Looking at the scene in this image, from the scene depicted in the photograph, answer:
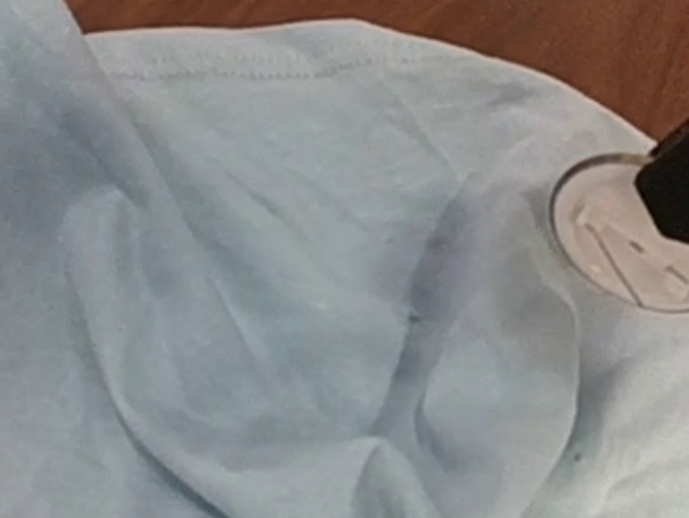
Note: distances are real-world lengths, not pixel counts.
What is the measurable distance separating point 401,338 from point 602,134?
0.09 metres

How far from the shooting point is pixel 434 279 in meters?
0.16

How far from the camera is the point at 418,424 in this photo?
0.466ft

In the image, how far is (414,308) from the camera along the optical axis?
6.19 inches

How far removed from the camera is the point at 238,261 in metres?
0.15

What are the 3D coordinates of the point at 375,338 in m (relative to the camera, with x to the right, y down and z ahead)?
(0.007, 0.017, 0.150)

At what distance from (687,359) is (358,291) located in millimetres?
88

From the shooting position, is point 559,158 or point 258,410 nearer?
point 258,410

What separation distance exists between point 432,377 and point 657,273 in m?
0.05

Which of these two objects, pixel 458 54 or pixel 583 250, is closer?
pixel 583 250

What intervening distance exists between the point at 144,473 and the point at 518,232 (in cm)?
10.5

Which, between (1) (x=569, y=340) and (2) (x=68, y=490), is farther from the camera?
(1) (x=569, y=340)

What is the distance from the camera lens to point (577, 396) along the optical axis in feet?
0.50

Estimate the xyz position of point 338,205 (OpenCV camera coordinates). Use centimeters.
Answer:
(-0.2, -1.3, 17.1)

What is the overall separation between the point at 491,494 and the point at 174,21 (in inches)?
6.52

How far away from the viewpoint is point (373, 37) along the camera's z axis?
0.662ft

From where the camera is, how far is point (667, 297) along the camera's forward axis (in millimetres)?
140

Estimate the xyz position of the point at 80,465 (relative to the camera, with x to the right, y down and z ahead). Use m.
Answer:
(-0.054, 0.040, 0.129)

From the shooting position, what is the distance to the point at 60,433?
132 millimetres

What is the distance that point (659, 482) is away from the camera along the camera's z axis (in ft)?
0.47

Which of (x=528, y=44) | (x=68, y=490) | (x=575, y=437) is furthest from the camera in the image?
(x=528, y=44)

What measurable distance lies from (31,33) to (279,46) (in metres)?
0.08

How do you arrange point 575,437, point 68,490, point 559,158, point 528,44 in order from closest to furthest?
point 68,490 < point 575,437 < point 559,158 < point 528,44
